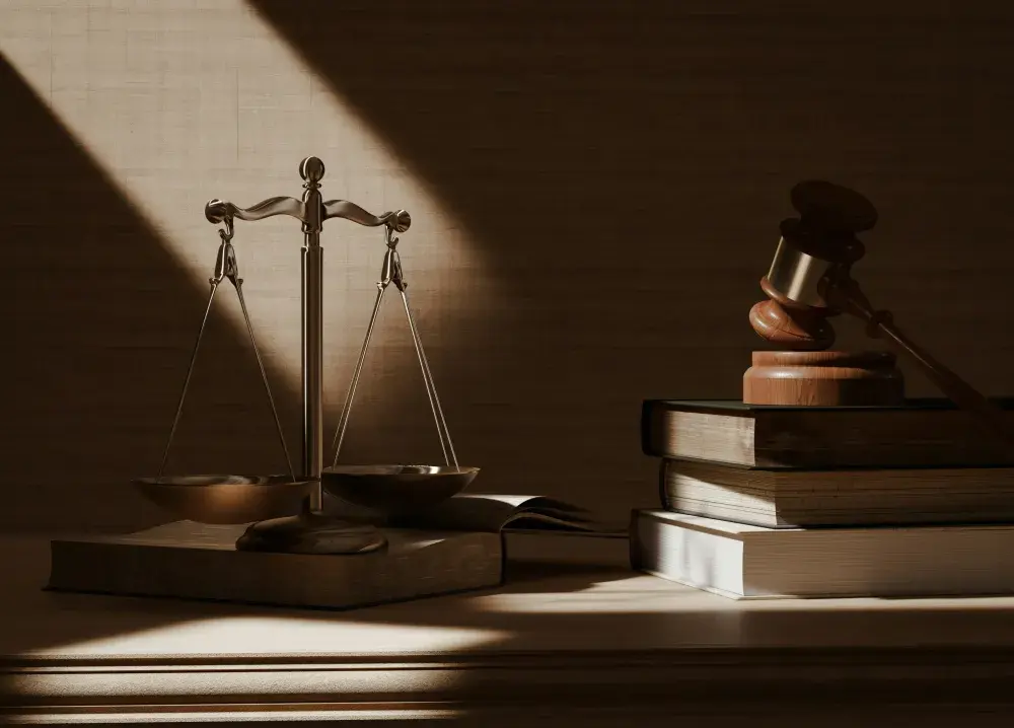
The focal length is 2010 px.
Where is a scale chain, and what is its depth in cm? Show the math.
Position in the image: (218, 277)
Endpoints: (226, 224), (293, 480)
Apparent size = sqrt((293 - 226)^2 + (480 - 224)^2) = 265 px
Real size ≈ 16.7 cm
Depth = focal length * real size / apparent size = 2010 * 16.7 / 265 = 126.7 cm
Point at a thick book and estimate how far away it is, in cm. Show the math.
Position in the image: (274, 573)
Endpoints: (52, 564), (502, 570)
Apparent size = sqrt((502 - 52)^2 + (570 - 564)^2) = 450 px
Real size ≈ 27.4 cm
Depth = focal length * real size / apparent size = 2010 * 27.4 / 450 = 122.4 cm
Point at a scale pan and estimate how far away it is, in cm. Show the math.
Position in the image: (226, 496)
Endpoints: (131, 482), (303, 498)
Apparent size = sqrt((303 - 131)^2 + (498 - 482)^2) = 173 px
Real size ≈ 10.5 cm
Depth = focal length * real size / apparent size = 2010 * 10.5 / 173 = 122.0 cm
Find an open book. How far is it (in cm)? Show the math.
Position in the image: (501, 515)
Endpoints: (329, 509), (627, 527)
Apparent size = sqrt((627 - 329)^2 + (527 - 509)^2) = 299 px
Real size ≈ 20.2 cm
Depth = focal length * real size / apparent size = 2010 * 20.2 / 299 = 135.8 cm
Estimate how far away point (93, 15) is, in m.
1.631
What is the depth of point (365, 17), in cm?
163.1
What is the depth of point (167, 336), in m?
1.636
